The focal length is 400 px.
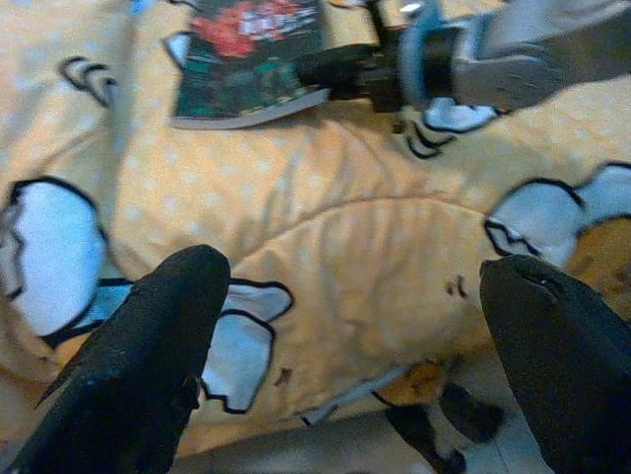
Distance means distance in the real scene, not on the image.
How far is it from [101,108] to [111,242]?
105mm

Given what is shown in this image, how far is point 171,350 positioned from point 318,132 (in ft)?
1.009

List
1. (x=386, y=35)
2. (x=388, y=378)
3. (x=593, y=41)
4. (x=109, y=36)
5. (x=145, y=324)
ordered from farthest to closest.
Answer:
(x=388, y=378) > (x=109, y=36) > (x=386, y=35) > (x=593, y=41) > (x=145, y=324)

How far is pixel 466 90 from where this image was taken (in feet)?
0.887

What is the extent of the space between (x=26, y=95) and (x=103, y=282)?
0.147 m

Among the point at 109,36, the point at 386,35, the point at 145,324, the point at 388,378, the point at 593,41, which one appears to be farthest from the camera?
the point at 388,378

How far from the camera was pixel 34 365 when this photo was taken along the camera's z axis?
34.3 cm

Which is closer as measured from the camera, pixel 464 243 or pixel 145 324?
pixel 145 324

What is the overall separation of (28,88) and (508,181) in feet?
1.297

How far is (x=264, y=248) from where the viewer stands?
333mm

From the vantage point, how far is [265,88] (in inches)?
14.47

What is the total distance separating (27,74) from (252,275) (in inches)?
8.77

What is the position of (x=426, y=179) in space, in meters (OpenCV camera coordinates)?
(0.095, -0.051, 0.357)

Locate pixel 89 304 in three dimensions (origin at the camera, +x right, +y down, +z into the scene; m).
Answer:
(-0.167, 0.049, 0.290)

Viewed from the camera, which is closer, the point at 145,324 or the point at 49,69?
the point at 145,324

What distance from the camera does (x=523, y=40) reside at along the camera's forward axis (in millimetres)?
228

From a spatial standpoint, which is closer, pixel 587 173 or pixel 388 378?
pixel 587 173

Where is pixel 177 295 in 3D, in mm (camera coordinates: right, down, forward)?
(-26, 11, 74)

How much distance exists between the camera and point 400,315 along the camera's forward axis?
391 mm

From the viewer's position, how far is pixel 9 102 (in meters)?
0.284

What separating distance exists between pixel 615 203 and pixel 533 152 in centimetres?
9.8

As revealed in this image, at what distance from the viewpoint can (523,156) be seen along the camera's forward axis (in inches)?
14.62

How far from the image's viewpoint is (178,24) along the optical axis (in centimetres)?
42.1
